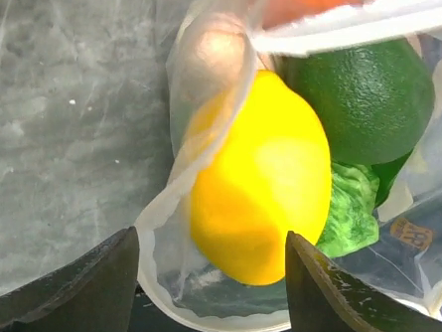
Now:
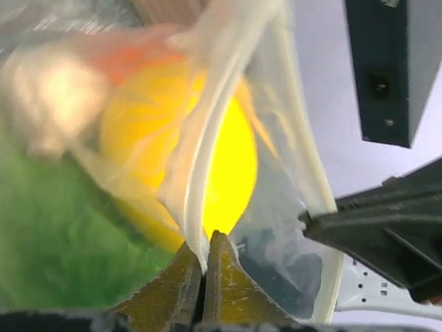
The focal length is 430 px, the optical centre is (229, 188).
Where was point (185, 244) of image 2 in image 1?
moved
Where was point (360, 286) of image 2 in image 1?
out of view
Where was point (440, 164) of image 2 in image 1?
moved
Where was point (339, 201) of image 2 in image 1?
moved
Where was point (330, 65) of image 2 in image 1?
out of view
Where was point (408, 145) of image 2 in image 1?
out of view
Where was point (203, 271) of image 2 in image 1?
on the gripper
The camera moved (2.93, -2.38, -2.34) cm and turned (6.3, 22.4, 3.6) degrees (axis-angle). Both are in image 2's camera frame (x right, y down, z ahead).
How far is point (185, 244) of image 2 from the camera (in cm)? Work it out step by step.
Match in image 1: it moved, so can't triangulate
Estimated depth: about 12.3 cm
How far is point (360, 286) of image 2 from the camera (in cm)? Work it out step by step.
Match in image 1: out of view, so can't triangulate
Estimated depth: about 55.9 cm
